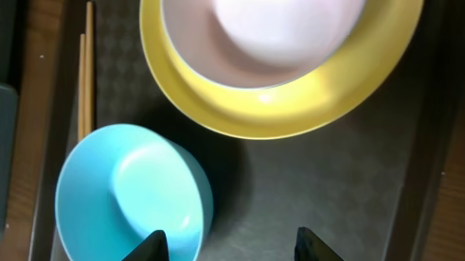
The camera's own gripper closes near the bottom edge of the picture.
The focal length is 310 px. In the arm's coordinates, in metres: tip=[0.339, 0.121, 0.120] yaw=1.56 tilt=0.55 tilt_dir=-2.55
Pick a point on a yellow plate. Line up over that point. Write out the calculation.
Yellow plate: pixel (279, 112)
Where the gripper would land: (286, 197)
Gap right in the picture: about -0.004 m
Gap up in the picture: about 0.059 m
Picture right, in the arm's axes = (cos(yaw), sin(yaw)) = (cos(1.56), sin(1.56)) = (0.011, 1.000)
Picture up, in the arm's axes = (-sin(yaw), cos(yaw)) = (-1.000, 0.011)
Move = gap right * picture right + gap up * picture up = -0.004 * (0.011, 1.000) + 0.059 * (-1.000, 0.011) = (-0.059, -0.003) m
New position = tip + move = (0.339, 0.121) + (-0.059, -0.003) = (0.280, 0.118) m
Distance to move = sqrt((-0.059)^2 + (-0.003)^2) = 0.059 m
Lined up to begin with (within 0.02 m)? 0.059 >= 0.02, so no
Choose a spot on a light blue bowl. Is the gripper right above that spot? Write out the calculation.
Light blue bowl: pixel (134, 191)
Where the gripper would land: (286, 197)
Gap right in the picture: about -0.124 m
Gap up in the picture: about -0.001 m
Picture right, in the arm's axes = (cos(yaw), sin(yaw)) = (cos(1.56), sin(1.56)) = (0.011, 1.000)
Picture up, in the arm's axes = (-sin(yaw), cos(yaw)) = (-1.000, 0.011)
Move = gap right * picture right + gap up * picture up = -0.124 * (0.011, 1.000) + (-0.001) * (-1.000, 0.011) = (0.000, -0.124) m
New position = tip + move = (0.339, 0.121) + (0.000, -0.124) = (0.339, -0.003) m
Distance to move = sqrt(0.000^2 + (-0.124)^2) = 0.124 m
Lined up (within 0.02 m)? 0.124 >= 0.02, so no
